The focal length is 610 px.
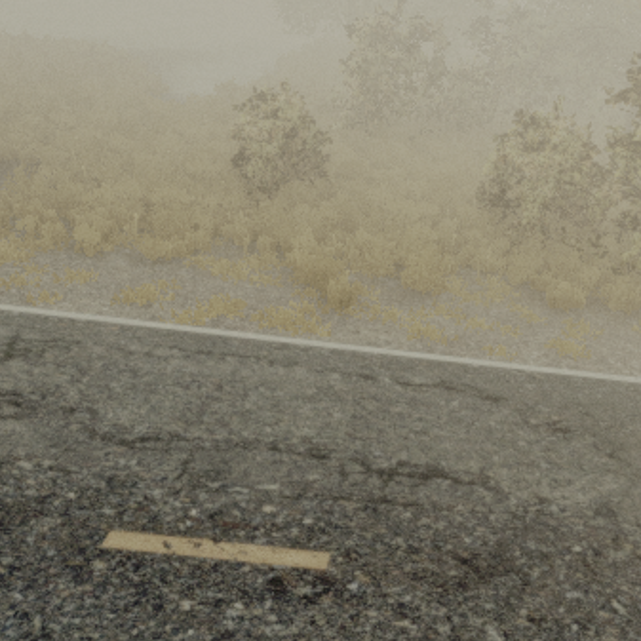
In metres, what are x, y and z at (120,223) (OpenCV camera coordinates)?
(-3.37, -1.58, 11.89)

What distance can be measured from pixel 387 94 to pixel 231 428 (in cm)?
1364

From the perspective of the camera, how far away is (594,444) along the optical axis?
6061 millimetres

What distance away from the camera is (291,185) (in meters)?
13.1

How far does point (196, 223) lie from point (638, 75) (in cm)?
801

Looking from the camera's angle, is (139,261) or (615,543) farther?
(139,261)

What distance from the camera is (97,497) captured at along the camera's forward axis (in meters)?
5.39

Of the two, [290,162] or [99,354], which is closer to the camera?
[99,354]

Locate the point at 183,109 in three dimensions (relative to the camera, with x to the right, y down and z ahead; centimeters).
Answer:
(-362, -576, 1934)

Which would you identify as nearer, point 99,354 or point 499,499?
point 499,499

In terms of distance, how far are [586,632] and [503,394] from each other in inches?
129

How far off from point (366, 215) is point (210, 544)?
9446mm

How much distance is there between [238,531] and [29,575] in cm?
149

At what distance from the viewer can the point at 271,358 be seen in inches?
300

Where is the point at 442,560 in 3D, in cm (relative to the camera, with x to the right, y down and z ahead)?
(99, 196, 466)

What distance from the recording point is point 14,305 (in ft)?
28.8

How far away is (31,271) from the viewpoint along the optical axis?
998cm

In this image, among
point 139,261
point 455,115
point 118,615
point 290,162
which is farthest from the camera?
point 455,115

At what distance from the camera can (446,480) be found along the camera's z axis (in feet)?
18.2

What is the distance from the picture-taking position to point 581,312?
31.0 ft

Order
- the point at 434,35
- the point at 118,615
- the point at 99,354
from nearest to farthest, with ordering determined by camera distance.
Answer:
the point at 118,615, the point at 99,354, the point at 434,35
